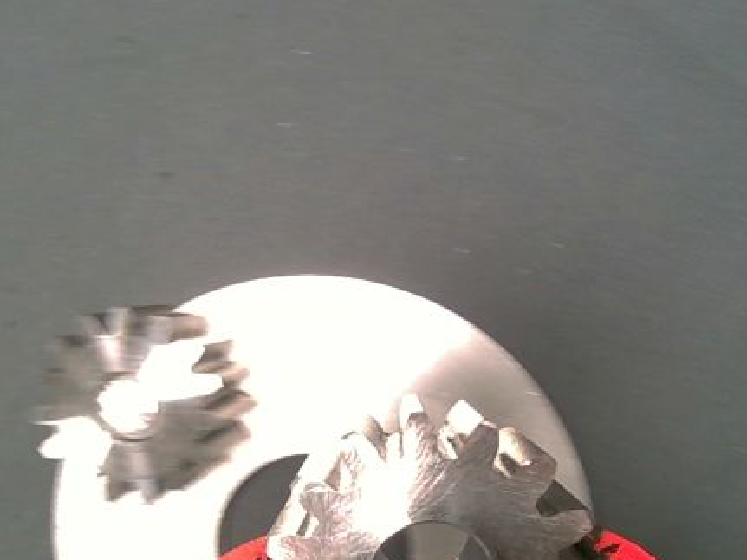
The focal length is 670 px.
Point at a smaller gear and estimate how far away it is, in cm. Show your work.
Position in the image: (136, 377)
Edge pixels: (82, 330), (211, 465)
Apparent size = sqrt((211 - 82)^2 + (465 - 330)^2) = 187 px
True size: about 3.9 cm
Distance from the camera = focal length * true size / apparent size = 670 * 3.9 / 187 = 14.0 cm
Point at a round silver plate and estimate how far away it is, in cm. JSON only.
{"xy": [331, 347], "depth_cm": 16.1}
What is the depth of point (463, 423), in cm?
8.7
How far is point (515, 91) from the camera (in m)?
0.16
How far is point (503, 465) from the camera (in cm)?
8.3
